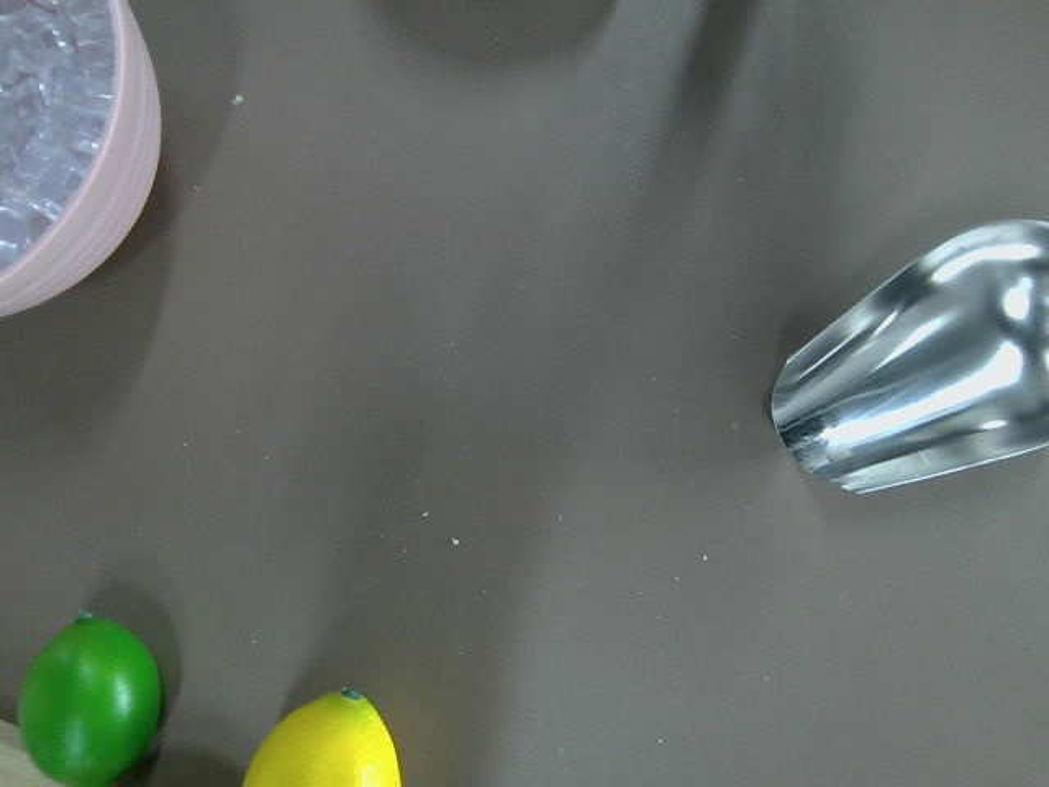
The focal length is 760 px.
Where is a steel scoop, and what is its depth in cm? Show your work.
Pixel: (923, 384)
Edge pixels: (898, 272), (948, 473)
Size in pixels = √((948 − 898)² + (473 − 272)²) = 207 px
Real size ≈ 9.3 cm
Distance = focal length × real size ÷ size in pixels = 760 × 9.3 ÷ 207 = 34.1 cm
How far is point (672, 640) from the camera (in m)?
0.355
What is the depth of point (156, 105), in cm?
33.0
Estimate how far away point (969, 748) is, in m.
0.346
